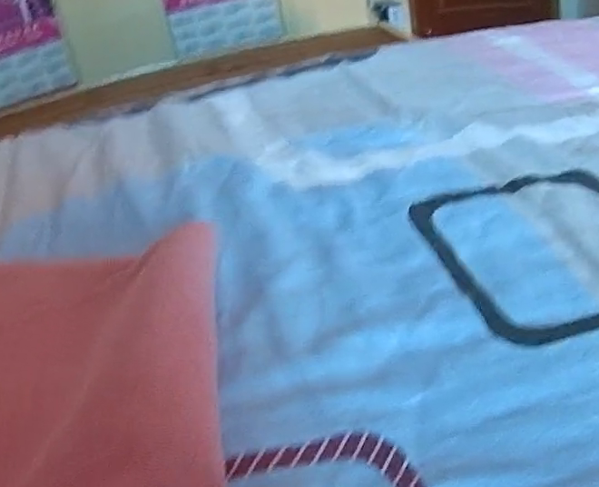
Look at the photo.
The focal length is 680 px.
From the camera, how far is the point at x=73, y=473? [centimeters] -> 20.1
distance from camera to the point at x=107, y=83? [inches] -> 85.4
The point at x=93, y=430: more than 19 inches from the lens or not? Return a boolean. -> false
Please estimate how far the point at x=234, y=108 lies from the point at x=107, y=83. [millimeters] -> 1865
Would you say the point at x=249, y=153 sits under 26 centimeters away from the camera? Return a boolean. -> false
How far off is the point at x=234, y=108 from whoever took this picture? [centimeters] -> 45.7
